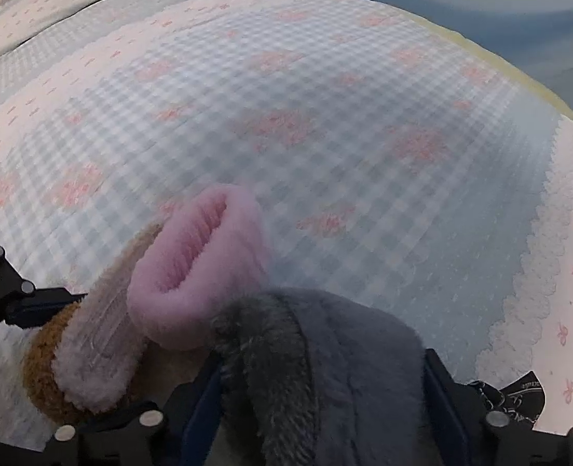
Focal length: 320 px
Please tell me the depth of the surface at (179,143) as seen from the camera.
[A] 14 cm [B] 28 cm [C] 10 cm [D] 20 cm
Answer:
[D] 20 cm
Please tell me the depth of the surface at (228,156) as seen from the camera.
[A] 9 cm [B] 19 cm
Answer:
[B] 19 cm
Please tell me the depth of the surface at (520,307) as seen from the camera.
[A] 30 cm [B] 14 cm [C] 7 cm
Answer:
[B] 14 cm
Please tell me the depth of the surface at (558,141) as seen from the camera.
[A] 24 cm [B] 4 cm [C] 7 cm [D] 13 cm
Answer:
[A] 24 cm
